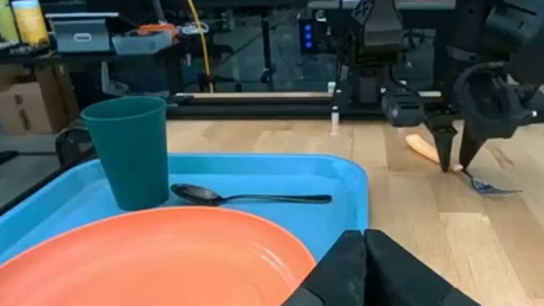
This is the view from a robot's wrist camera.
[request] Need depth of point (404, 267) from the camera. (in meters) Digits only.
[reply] 0.080
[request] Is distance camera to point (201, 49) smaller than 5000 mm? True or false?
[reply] true
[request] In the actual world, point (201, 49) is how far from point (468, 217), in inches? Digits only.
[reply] 84.0
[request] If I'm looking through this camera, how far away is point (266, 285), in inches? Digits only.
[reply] 14.0
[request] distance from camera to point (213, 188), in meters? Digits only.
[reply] 0.548
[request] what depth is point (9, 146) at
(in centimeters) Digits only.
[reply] 303.1
